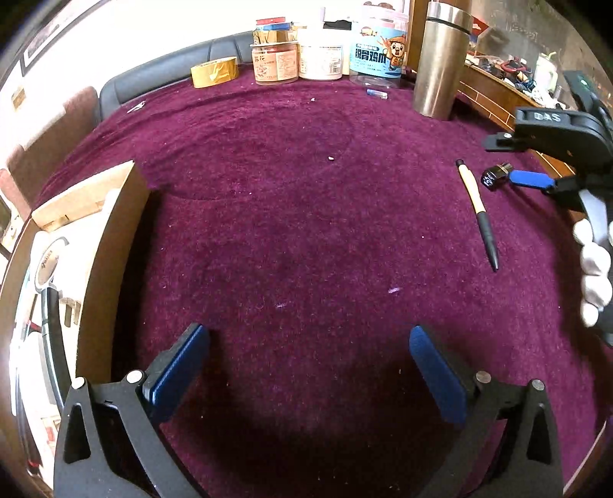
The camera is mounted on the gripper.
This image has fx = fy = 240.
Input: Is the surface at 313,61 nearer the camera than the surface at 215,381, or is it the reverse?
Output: The surface at 215,381
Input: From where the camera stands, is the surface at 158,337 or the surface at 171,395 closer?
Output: The surface at 171,395
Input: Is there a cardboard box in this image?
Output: Yes
